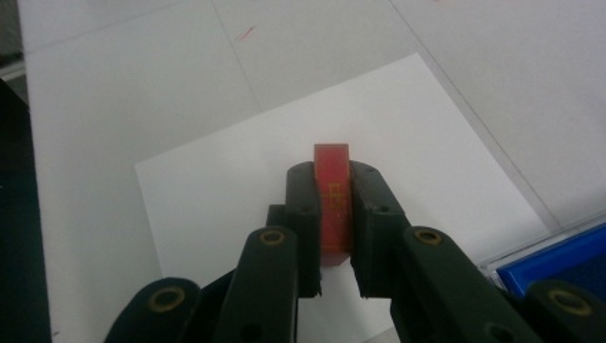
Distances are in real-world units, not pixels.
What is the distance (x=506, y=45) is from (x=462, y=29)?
2.3 centimetres

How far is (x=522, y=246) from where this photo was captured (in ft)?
0.400

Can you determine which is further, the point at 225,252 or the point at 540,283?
the point at 225,252

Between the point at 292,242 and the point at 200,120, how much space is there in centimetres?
10.1

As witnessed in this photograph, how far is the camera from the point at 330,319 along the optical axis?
11.5cm

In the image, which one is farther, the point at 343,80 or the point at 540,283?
the point at 343,80

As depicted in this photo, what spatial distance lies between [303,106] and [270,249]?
0.316 ft

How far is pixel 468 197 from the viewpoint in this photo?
0.130 metres

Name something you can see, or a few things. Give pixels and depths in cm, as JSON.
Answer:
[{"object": "red stamp", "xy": [332, 193], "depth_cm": 9.4}]

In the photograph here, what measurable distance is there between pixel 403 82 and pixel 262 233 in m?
0.115

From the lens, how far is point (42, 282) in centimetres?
12.8

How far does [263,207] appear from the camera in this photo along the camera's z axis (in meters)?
0.132

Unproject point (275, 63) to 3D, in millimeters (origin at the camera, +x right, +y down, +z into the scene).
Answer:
(-14, -56, 160)

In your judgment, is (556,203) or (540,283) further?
(556,203)

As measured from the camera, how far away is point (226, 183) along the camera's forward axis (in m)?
0.137

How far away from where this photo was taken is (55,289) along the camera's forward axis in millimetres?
124

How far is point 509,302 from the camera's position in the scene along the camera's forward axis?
0.201ft

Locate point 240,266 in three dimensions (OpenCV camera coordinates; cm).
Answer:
(-1.2, 1.9, 6.1)
